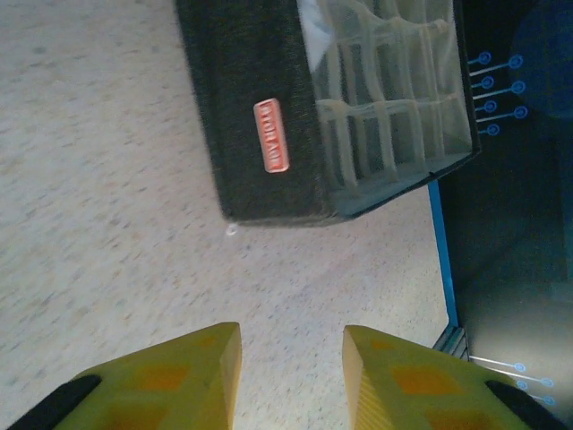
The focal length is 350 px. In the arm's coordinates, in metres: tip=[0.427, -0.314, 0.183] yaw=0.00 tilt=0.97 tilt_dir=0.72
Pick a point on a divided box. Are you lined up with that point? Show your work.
Divided box: pixel (242, 90)
Where the gripper would land, going straight down: (85, 290)
Offset right in the image ≈ 0.071 m
Offset up in the image ≈ 0.131 m
Image right, in the arm's axes = (cos(yaw), sin(yaw)) = (cos(0.00), sin(0.00)) = (1.000, 0.000)
Image up, in the arm's axes = (-sin(yaw), cos(yaw)) = (0.000, 1.000)
Move = offset right · image right + offset up · image up = 0.071 · (1.000, 0.000) + 0.131 · (0.000, 1.000) = (0.071, 0.131) m
New position = tip + move = (0.427, -0.314) + (0.071, 0.131) = (0.498, -0.183) m
Length of the move = √(0.071² + 0.131²) = 0.149 m
Lined up (within 0.02 m)? 0.149 ≥ 0.02, so no
